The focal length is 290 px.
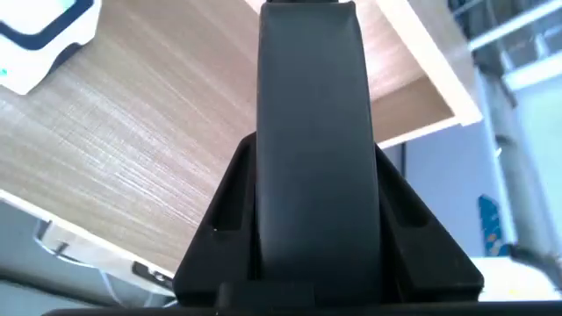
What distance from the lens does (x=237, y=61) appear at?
1.495 ft

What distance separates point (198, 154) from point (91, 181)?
12.0 cm

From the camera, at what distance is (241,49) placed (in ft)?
1.538

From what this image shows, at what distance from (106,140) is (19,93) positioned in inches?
3.15

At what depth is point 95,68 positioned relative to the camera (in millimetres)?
319

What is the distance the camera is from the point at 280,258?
73 millimetres

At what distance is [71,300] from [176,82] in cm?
77.3

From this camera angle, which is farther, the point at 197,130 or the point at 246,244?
the point at 197,130

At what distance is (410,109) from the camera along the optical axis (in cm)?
45.4

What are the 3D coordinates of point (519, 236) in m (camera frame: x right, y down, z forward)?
(1.199, 0.386, 1.417)

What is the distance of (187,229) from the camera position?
32.8cm

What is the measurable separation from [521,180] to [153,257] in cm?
195.7

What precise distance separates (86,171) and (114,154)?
0.032 meters

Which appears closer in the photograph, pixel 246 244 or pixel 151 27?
pixel 246 244

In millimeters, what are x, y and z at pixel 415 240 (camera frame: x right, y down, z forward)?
(35, 21, 74)

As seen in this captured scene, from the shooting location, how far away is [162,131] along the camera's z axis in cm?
34.5

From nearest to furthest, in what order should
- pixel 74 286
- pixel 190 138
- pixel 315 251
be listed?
1. pixel 315 251
2. pixel 190 138
3. pixel 74 286

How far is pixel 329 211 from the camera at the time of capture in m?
0.075

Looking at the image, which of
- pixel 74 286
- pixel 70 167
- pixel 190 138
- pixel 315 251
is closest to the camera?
pixel 315 251

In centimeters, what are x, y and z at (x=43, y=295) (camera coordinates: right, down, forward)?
(-62.5, 36.0, 75.3)

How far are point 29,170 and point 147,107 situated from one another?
0.132 m

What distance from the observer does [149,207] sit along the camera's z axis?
12.22 inches

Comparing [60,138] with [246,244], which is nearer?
[246,244]
